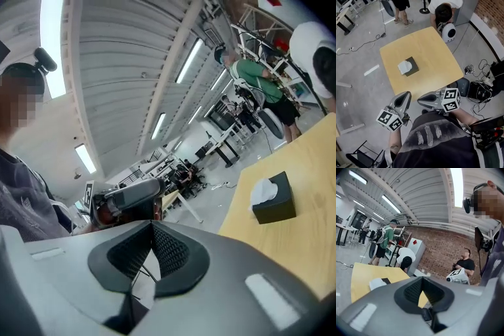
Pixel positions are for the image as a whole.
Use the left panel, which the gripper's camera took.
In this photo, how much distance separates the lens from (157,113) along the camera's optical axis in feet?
9.845

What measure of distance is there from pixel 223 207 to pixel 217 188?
805 millimetres

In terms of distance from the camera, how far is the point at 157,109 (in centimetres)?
270.1

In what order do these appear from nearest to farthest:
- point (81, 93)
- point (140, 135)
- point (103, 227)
1. point (103, 227)
2. point (81, 93)
3. point (140, 135)

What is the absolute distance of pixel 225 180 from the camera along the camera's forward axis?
7.632 ft

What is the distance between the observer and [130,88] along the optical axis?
1663 mm

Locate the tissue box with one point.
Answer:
[274, 201]

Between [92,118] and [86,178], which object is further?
[86,178]

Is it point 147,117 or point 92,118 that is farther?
point 147,117

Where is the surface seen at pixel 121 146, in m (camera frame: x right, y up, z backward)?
(-1.533, 0.730, -3.050)

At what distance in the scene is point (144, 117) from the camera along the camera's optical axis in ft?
9.180

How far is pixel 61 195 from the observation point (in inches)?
83.94

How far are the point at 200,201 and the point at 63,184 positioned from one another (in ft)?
12.857

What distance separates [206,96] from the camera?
4434mm

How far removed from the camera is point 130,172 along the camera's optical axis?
4.365 metres

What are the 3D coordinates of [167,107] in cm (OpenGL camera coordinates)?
(1.7, 214.0, -321.8)

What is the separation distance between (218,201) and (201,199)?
709 mm

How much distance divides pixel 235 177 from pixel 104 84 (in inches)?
124.22
